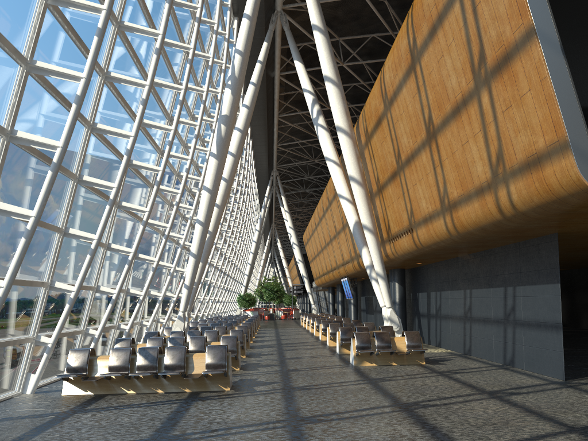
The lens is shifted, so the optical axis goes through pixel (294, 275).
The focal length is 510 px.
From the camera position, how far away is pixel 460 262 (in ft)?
52.0

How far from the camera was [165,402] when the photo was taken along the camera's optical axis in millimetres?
8851

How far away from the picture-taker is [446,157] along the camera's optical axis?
10726 mm

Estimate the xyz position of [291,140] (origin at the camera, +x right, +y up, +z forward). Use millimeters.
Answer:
(-190, 12734, 47931)

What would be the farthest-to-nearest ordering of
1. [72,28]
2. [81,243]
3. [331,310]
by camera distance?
[331,310] > [81,243] > [72,28]

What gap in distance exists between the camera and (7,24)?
7114mm

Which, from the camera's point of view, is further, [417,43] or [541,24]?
[417,43]

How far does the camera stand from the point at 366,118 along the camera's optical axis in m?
15.9

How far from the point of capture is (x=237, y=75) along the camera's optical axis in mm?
16435

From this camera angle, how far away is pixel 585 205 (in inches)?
294

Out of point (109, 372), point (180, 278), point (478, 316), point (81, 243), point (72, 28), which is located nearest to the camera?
point (72, 28)

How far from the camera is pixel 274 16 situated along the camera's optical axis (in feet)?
72.7

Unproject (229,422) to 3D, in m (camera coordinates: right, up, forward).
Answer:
(-0.93, -2.12, 7.27)

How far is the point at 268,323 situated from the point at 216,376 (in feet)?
104

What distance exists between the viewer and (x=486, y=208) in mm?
9591

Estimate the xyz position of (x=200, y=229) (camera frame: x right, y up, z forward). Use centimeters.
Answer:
(-317, 155, 1720)

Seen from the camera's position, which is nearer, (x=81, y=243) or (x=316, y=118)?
(x=81, y=243)

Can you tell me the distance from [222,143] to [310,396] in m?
10.4

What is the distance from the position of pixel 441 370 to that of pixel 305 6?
20.9m

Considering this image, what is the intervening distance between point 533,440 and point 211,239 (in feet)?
49.1

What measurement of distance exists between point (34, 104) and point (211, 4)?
11944mm

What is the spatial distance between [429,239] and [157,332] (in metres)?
8.81

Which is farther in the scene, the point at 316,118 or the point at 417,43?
the point at 316,118
